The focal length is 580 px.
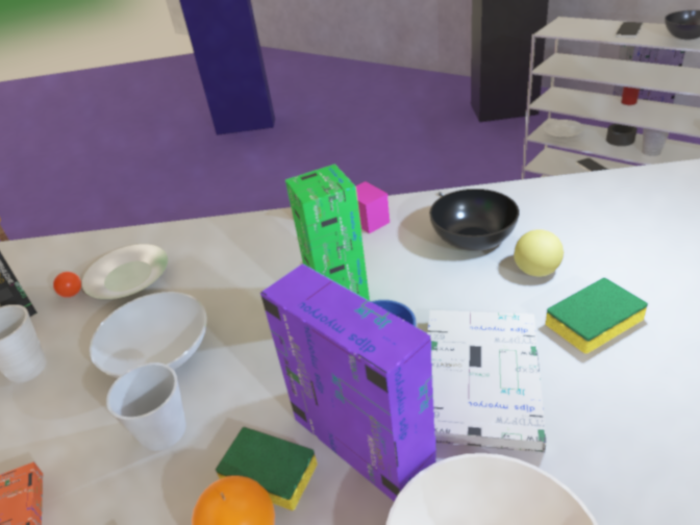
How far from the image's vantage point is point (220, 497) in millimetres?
539

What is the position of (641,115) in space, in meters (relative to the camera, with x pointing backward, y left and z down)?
(-2.155, -1.049, -0.532)

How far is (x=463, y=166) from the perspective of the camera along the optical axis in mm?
2858

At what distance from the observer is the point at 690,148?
86.61 inches

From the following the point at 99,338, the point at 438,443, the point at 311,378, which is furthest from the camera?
the point at 99,338

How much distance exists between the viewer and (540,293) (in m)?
0.82

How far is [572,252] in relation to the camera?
2.878 ft

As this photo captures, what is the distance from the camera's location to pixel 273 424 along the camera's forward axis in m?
0.69

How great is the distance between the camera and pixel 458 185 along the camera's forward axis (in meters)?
2.72

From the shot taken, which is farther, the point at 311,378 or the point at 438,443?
the point at 438,443

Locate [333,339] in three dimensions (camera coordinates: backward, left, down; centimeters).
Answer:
(-50.4, 1.4, 6.7)

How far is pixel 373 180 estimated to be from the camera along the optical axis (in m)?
2.85

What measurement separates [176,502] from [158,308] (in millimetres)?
311

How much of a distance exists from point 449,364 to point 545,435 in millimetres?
136

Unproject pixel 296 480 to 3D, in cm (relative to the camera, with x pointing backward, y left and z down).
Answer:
(-59.7, 5.6, 22.6)

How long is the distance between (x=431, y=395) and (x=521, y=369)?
0.20m

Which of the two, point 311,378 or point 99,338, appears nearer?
point 311,378

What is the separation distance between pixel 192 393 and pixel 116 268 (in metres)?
0.34

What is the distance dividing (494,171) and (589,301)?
212.2 centimetres

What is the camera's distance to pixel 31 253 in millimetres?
1051

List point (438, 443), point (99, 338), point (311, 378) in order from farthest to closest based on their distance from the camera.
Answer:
point (99, 338)
point (438, 443)
point (311, 378)

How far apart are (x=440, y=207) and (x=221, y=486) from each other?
0.56m
